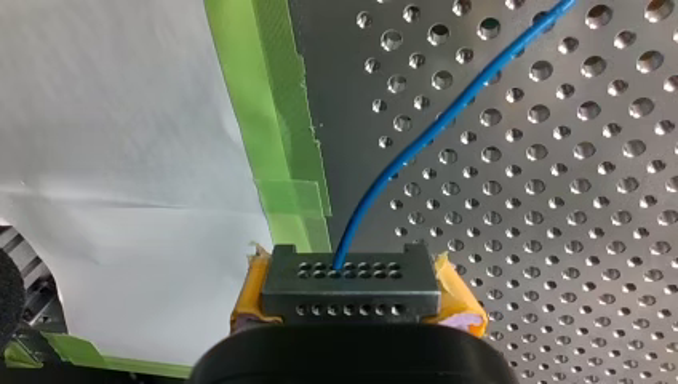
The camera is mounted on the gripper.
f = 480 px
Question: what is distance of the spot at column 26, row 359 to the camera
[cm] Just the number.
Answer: 52.4

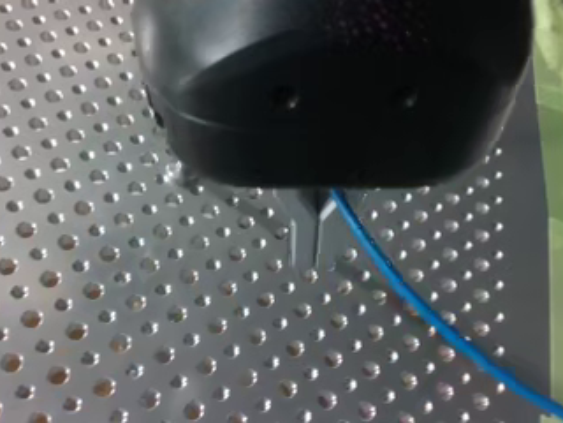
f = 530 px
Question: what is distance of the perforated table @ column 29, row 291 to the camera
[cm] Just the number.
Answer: 24.2

